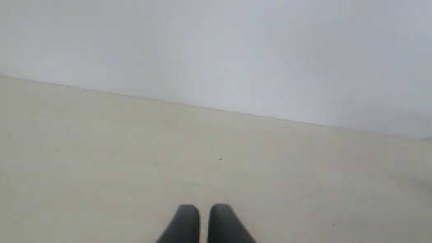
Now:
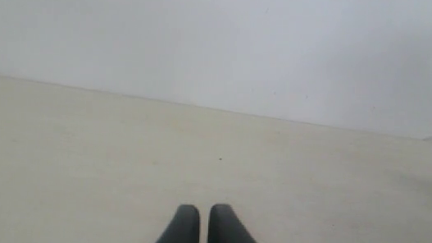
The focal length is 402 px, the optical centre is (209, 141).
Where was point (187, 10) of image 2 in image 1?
[186, 10]
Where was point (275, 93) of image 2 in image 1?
[274, 93]
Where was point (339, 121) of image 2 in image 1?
[339, 122]
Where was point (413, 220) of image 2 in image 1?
[413, 220]
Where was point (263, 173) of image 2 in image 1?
[263, 173]
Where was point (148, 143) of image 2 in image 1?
[148, 143]
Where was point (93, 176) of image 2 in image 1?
[93, 175]
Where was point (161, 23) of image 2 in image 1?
[161, 23]
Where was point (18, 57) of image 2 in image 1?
[17, 57]
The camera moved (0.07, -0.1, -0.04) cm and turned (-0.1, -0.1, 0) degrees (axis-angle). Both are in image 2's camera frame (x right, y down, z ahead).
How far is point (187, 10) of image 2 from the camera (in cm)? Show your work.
Same point in image 1: (186, 10)
Lens distortion: small
With the camera's turn undone = (186, 10) rotated by (0.1, 0.1, 0) degrees = (187, 9)
Shift in y = 9 - 10 = -1 px, too small to triangulate
Depth ≈ 62.3 cm
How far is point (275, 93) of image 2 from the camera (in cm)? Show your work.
Same point in image 1: (274, 93)
Lens distortion: small
With the camera's turn undone = (274, 93) rotated by (0.1, 0.1, 0) degrees = (275, 92)
Shift in y = 92 - 93 = -1 px, too small to triangulate
Depth ≈ 68.5 cm
